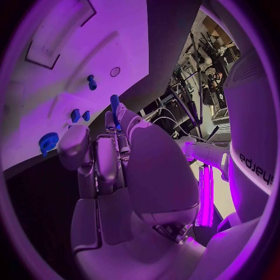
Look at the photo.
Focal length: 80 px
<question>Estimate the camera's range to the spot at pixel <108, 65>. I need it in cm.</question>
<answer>11.2</answer>
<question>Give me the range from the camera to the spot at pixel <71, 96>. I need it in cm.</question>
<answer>11.1</answer>
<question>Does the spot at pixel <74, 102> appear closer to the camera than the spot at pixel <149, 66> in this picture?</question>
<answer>yes</answer>
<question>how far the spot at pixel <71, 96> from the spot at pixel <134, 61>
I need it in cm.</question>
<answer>14.7</answer>
